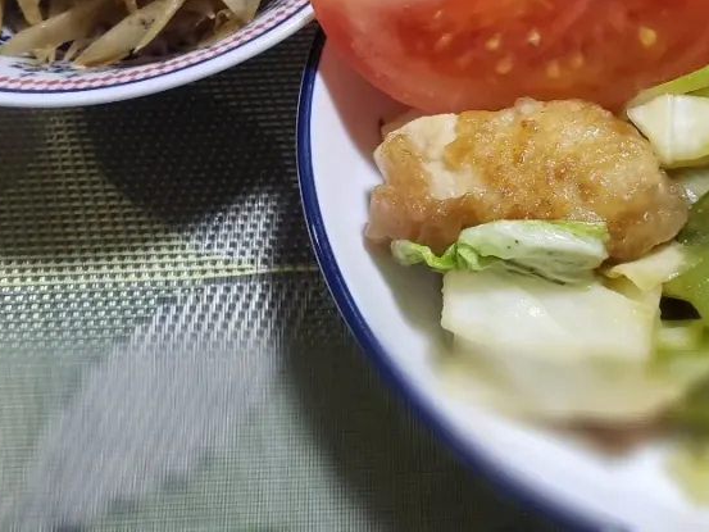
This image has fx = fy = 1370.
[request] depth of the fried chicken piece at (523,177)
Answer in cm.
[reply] 22.6 cm
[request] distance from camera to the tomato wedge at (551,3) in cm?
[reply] 24.0 cm
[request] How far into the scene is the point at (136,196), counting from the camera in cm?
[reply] 26.4 cm
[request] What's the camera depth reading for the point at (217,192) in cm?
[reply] 26.5 cm
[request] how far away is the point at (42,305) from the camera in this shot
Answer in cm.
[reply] 25.1 cm
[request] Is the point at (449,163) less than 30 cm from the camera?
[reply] Yes
